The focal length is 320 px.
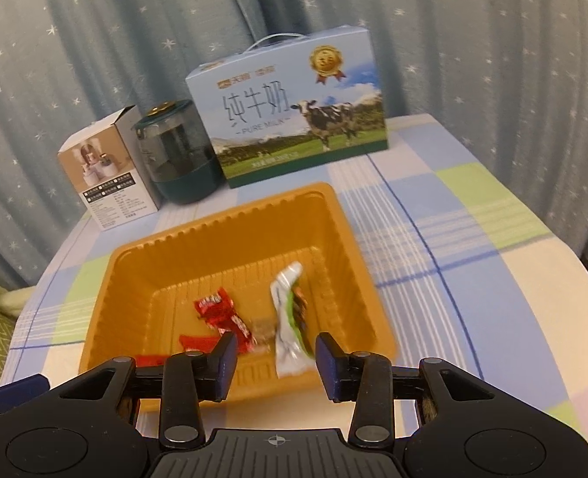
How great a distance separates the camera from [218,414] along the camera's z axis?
25.0 cm

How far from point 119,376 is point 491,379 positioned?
0.26 meters

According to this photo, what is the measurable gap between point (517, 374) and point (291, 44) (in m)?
0.47

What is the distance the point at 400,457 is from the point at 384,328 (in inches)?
6.56

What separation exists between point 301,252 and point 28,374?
0.43 meters

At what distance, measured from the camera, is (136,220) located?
55.0 cm

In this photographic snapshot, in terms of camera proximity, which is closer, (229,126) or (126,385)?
(126,385)

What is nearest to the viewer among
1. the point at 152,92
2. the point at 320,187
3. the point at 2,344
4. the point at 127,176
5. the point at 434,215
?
the point at 320,187

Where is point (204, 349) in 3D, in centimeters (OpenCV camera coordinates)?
(-8.4, 10.3, 28.5)

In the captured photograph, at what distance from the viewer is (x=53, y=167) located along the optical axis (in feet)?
2.28

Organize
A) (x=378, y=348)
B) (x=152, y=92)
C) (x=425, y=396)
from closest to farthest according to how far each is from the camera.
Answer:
1. (x=425, y=396)
2. (x=378, y=348)
3. (x=152, y=92)

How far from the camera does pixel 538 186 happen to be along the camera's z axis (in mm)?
856

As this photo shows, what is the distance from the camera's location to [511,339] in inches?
9.08

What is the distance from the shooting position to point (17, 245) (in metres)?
0.84

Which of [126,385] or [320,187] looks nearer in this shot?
[126,385]

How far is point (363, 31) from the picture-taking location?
0.39 metres

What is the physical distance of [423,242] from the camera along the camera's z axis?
343 mm

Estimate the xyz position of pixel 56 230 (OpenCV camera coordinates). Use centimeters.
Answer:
(-72.2, -3.9, 80.4)

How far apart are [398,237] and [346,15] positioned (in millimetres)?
478

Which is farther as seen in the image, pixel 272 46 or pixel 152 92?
pixel 152 92

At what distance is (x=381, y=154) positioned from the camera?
0.51 metres

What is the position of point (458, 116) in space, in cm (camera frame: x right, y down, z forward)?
(39.4, -29.8, 67.1)

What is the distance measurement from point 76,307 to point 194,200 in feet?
0.86
